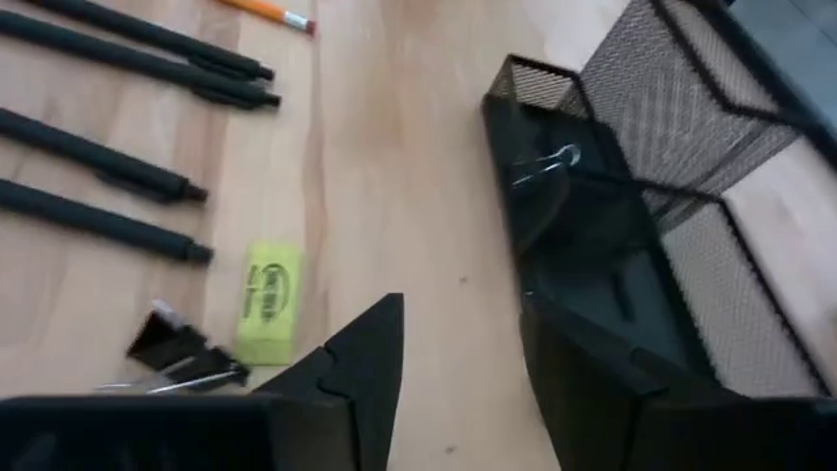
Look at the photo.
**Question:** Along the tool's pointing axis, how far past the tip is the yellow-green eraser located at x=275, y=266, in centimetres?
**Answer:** Around 6.4 cm.

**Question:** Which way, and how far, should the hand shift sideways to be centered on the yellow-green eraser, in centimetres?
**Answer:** 7.1 cm left.

